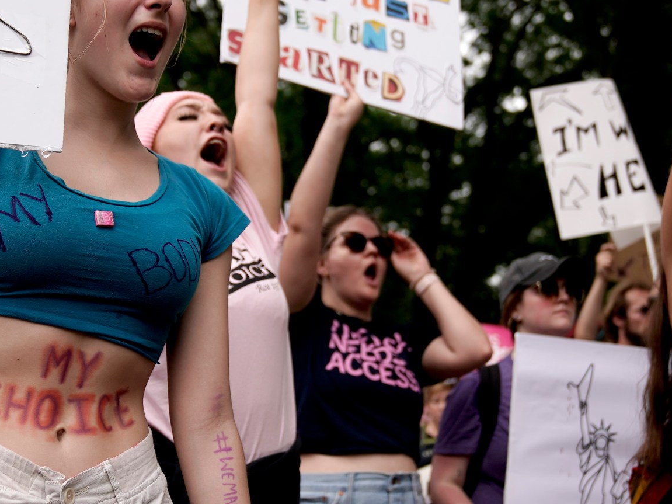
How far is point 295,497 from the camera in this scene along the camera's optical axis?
117 inches

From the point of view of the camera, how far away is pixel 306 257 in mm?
3562

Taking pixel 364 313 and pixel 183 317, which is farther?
pixel 364 313

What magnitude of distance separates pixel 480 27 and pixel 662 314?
474 inches

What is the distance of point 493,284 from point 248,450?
13.9 m

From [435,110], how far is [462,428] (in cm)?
141

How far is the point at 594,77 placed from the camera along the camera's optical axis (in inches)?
511

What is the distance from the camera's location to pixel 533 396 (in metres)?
4.61

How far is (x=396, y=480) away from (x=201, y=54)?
11.1m

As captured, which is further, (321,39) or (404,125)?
(404,125)

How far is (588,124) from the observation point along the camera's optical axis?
647 centimetres

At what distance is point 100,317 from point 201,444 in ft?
1.12

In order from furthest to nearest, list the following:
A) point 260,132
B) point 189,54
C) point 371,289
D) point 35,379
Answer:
point 189,54 → point 371,289 → point 260,132 → point 35,379

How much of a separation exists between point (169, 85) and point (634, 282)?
738 cm

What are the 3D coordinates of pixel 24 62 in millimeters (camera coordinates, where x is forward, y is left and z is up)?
(1829, 512, 311)

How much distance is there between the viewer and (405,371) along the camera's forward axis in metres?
4.62

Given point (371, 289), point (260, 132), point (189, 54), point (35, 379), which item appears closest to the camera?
point (35, 379)

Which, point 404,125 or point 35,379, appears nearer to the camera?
point 35,379

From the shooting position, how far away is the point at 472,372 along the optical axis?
5121 mm

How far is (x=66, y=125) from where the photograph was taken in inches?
80.2

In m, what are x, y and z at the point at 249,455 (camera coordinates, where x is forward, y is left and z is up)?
(2.85, 0.22, -0.51)

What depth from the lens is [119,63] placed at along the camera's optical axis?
2.04m

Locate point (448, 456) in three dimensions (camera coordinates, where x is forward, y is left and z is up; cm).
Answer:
(505, -49, -90)
